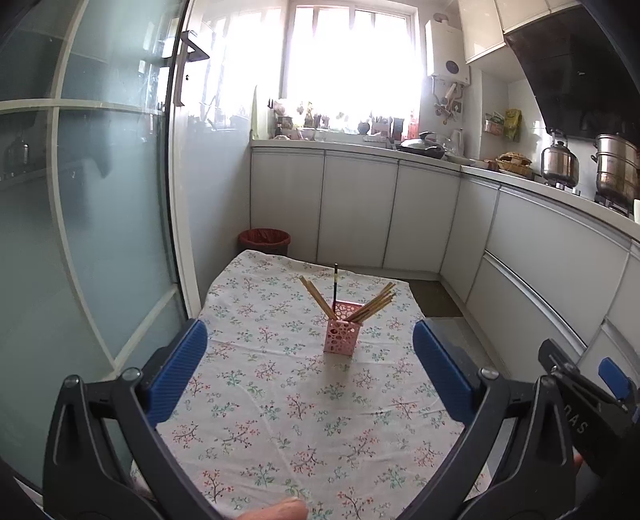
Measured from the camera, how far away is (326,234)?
1387 mm

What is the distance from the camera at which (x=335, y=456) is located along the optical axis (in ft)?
0.957

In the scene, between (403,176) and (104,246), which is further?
(403,176)

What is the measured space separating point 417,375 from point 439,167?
3.795 feet

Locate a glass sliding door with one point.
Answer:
(80, 239)

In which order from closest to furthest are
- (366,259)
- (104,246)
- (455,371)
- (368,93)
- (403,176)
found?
(455,371)
(104,246)
(403,176)
(366,259)
(368,93)

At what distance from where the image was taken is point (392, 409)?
0.379 m

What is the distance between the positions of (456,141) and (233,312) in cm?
183.2

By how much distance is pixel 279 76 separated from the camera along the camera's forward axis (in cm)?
152.7

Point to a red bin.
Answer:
(264, 239)

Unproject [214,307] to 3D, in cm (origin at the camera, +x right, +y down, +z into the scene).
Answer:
(-25.3, 14.2, 60.7)

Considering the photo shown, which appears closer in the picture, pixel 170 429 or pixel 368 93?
pixel 170 429

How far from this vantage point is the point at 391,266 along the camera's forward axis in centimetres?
145.3

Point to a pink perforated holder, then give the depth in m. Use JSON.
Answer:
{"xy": [341, 333], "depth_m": 0.498}

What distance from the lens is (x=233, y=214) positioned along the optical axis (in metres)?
1.106

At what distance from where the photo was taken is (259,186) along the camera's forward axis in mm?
1300

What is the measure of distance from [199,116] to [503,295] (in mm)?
1330

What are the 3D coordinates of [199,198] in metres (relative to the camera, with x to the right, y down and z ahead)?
(-0.373, -0.184, 0.756)

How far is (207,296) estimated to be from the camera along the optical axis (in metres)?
0.630

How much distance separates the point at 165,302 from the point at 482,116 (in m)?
2.006

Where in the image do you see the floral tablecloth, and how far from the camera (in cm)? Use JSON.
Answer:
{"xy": [279, 400], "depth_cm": 39.6}
